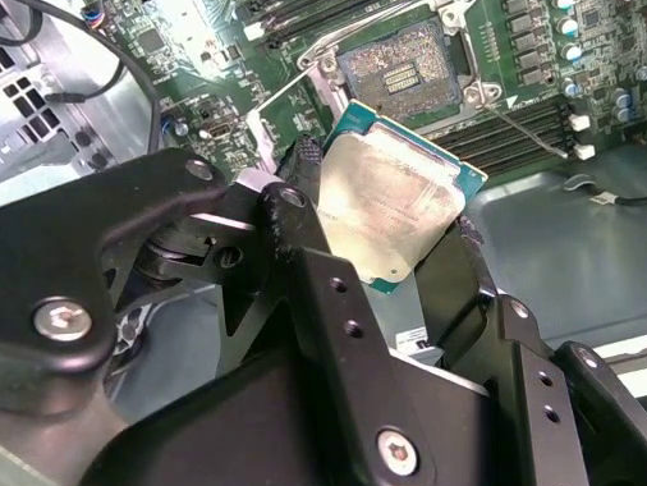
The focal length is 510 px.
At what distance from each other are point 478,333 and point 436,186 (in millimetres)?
43

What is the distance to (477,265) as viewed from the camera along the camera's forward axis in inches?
5.19

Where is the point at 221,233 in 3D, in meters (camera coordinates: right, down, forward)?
(-0.021, -0.002, 0.105)

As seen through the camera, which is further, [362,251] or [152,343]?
[152,343]

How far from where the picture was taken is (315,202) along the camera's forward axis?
124 millimetres

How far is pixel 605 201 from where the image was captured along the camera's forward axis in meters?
0.276

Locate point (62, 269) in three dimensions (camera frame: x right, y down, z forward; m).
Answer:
(-0.035, 0.003, 0.068)

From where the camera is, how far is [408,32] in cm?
26.9

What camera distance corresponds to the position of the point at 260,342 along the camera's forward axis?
0.314ft

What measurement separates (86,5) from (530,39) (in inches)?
9.62

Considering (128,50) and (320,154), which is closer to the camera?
(320,154)

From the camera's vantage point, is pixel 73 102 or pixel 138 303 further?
pixel 73 102

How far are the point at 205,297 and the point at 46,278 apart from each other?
1.025 ft

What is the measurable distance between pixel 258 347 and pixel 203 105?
0.238 metres

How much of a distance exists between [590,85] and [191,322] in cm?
29.2

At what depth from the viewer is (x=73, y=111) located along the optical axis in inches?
12.70

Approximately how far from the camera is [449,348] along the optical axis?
0.125m

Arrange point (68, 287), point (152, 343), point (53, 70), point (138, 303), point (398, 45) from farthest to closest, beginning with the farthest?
point (152, 343)
point (53, 70)
point (398, 45)
point (138, 303)
point (68, 287)

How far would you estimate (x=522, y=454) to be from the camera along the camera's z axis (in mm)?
74

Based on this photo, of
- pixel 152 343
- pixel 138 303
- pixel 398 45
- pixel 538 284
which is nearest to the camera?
pixel 138 303

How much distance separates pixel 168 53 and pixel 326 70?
9.0 cm

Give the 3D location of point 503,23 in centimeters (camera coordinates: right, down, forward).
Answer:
(9.6, -11.8, 26.5)

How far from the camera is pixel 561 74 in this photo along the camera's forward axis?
27.8 centimetres
